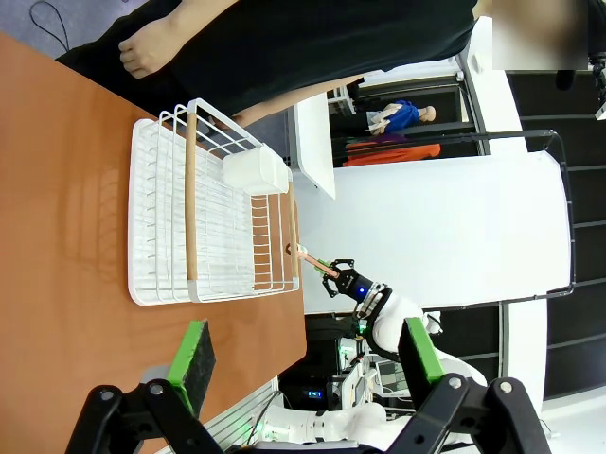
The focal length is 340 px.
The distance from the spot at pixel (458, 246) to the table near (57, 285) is 1.62 m.
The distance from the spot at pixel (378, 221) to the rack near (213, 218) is 1.12 m.
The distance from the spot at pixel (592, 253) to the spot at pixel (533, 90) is 2.00 m.
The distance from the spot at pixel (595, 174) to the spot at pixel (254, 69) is 4.17 m.
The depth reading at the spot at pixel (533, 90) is 3.13 m.
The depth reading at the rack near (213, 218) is 0.73 m.
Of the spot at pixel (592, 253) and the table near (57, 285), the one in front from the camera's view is the table near (57, 285).
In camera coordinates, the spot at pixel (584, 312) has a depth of 2.92 m.
